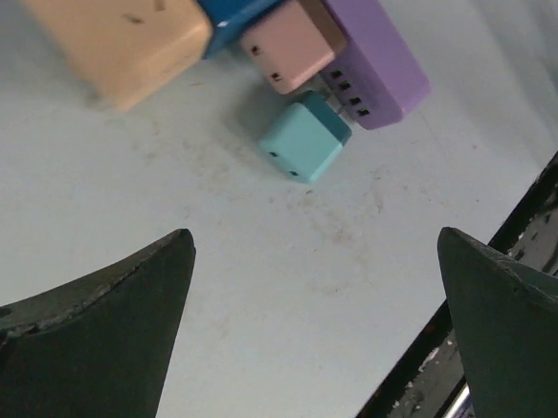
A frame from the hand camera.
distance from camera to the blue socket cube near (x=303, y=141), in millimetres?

249 millimetres

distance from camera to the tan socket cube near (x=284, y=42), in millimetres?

220 millimetres

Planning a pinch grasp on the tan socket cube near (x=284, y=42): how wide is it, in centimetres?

4.0 centimetres

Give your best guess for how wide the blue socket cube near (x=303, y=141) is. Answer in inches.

1.9 inches

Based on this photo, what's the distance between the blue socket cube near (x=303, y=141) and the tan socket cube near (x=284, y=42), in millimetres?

58 millimetres

